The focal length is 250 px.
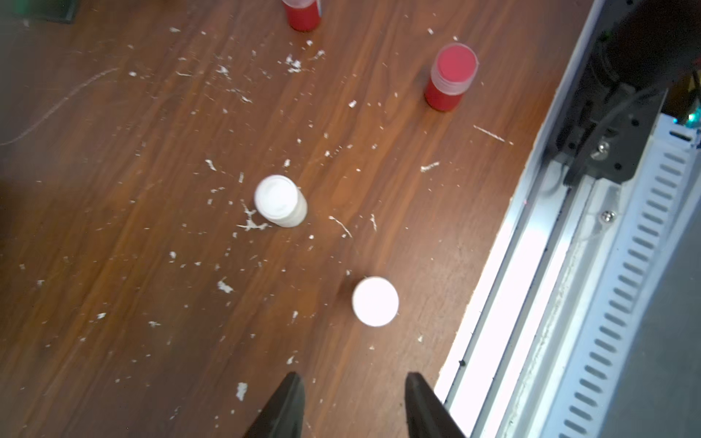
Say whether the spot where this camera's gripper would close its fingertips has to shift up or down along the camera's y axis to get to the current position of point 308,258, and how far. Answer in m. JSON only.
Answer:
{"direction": "up", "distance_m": 0.034}

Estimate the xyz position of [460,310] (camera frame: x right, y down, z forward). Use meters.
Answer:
(0.094, 0.058, 0.212)

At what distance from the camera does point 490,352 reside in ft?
0.687

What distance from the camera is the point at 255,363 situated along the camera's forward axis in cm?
20.9

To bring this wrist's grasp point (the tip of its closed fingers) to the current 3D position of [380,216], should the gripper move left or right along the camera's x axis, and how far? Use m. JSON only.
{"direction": "right", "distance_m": 0.027}

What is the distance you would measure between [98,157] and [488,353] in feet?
1.286

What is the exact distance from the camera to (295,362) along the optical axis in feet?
0.685

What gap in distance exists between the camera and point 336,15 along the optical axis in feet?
0.809

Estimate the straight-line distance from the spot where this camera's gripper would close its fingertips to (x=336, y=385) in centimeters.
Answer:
12.8

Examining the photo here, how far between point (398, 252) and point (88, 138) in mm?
309

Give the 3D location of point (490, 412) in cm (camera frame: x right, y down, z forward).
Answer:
(11.6, 13.4, 20.2)

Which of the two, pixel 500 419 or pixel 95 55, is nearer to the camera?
pixel 500 419

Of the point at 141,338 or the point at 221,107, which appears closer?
the point at 141,338

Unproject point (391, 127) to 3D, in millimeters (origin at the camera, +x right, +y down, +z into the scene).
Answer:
(39, -97, 232)

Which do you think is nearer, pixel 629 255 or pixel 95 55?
pixel 629 255

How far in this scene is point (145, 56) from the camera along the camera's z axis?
24.4 centimetres

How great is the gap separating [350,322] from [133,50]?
32.7 cm

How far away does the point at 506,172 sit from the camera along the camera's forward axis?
8.87 inches

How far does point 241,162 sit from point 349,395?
0.215 meters

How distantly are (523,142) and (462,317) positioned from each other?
16.1 centimetres

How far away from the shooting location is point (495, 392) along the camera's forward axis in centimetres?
20.5

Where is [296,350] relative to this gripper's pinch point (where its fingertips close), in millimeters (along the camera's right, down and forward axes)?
(-47, 39, 114)

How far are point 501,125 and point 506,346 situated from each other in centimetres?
18.6

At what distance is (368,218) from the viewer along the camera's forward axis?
222mm

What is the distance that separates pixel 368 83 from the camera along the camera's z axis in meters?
0.237
